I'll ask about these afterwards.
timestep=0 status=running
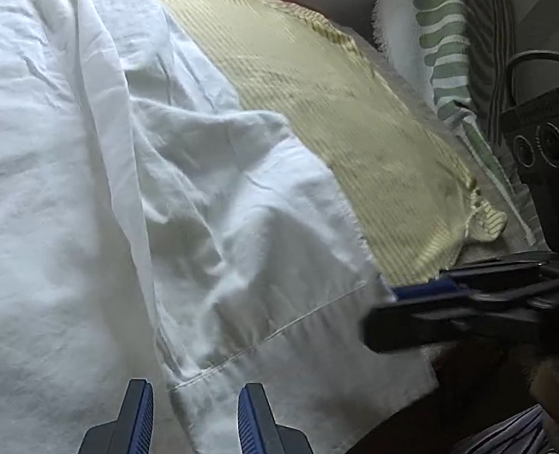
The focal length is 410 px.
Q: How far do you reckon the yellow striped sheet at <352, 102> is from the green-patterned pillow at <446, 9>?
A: 20.4 inches
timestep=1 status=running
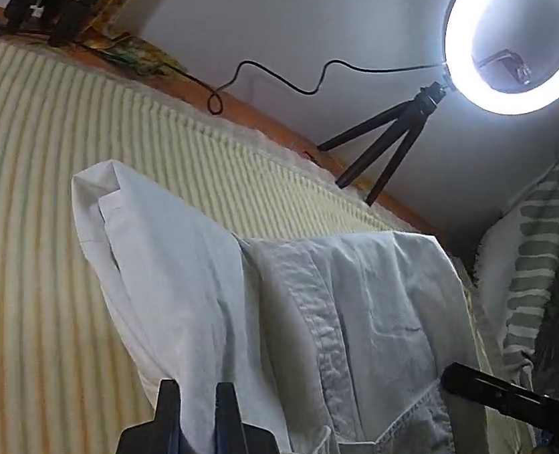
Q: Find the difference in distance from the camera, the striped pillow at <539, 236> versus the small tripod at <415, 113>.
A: 12.3 inches
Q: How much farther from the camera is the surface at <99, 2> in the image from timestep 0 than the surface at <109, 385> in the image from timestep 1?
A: 4.0 inches
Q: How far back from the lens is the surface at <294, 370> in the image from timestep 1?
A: 6.3 inches
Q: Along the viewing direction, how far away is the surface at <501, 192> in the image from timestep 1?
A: 34.4 inches
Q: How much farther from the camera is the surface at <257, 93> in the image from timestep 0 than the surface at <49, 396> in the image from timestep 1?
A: 7.4 inches
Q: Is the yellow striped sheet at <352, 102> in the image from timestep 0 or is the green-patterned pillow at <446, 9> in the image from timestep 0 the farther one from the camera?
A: the green-patterned pillow
